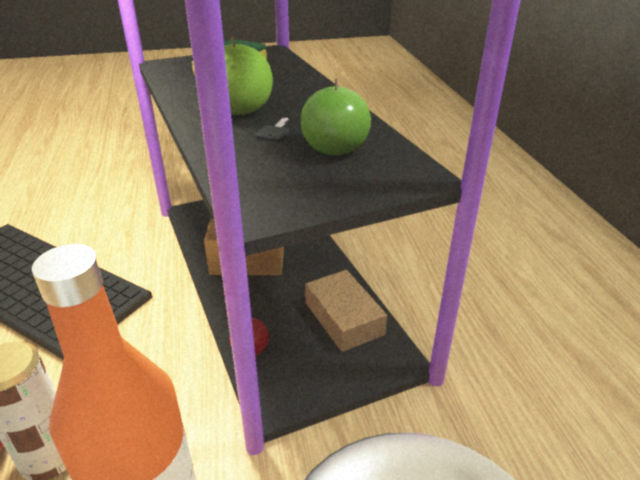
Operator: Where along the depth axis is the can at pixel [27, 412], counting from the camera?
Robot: 44.6 centimetres
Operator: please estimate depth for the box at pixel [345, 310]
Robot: 61.9 centimetres
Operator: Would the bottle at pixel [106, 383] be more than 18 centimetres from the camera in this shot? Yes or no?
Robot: yes
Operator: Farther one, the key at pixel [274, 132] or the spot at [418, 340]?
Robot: the spot at [418, 340]
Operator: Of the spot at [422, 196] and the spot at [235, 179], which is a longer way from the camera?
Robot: the spot at [422, 196]
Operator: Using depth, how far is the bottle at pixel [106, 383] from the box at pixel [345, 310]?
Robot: 34.8 centimetres
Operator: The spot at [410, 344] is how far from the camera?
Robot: 62.1 centimetres
